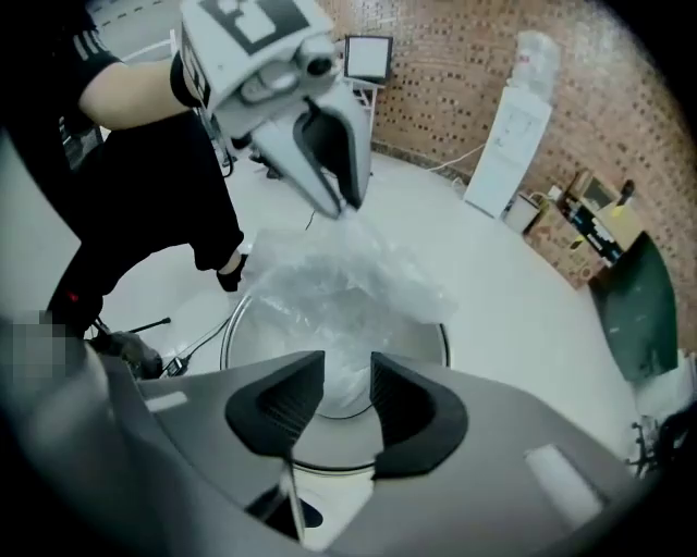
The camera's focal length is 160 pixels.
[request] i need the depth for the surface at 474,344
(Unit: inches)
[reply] Estimated at 17.0 in.
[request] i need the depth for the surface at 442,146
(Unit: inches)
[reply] Estimated at 46.5 in.
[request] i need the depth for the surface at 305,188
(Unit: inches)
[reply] Estimated at 4.8 in.
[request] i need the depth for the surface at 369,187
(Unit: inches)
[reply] Estimated at 40.7 in.
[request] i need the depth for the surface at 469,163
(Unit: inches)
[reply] Estimated at 43.3 in.
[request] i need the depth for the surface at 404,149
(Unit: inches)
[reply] Estimated at 57.2 in.
